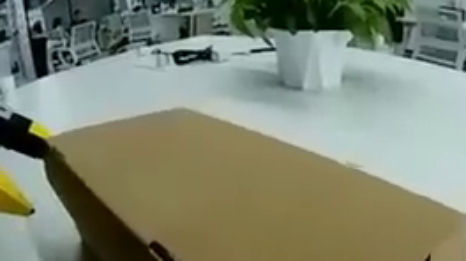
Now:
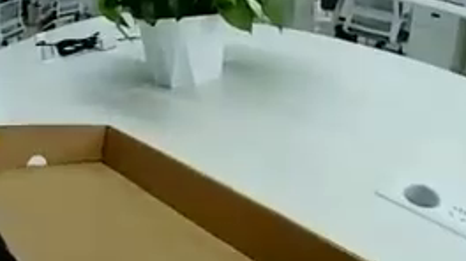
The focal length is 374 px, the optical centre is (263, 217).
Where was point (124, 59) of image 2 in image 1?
[240, 68]
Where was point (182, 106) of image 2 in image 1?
[319, 103]
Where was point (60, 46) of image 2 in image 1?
[176, 56]
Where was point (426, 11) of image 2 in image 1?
out of view
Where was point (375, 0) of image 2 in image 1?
[440, 31]
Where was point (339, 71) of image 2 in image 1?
[434, 85]
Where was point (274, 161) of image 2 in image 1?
[409, 139]
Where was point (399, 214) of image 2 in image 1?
out of view
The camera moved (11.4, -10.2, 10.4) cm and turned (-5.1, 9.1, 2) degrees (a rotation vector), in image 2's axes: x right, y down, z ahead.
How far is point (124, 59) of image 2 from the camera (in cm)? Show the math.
In image 1: (240, 68)
Lens distortion: too large to triangulate
Depth ≈ 78.4 cm
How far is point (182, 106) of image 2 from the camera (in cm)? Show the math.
In image 1: (319, 103)
Lens distortion: too large to triangulate
Depth ≈ 54.2 cm
